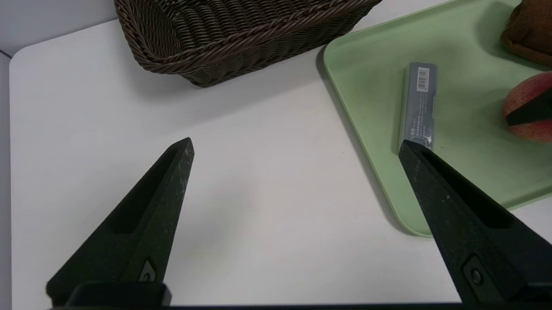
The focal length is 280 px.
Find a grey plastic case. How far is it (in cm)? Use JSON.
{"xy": [418, 103], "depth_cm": 32.5}
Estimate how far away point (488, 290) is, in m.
0.072
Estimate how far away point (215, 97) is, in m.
0.369
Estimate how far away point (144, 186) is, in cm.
8.9
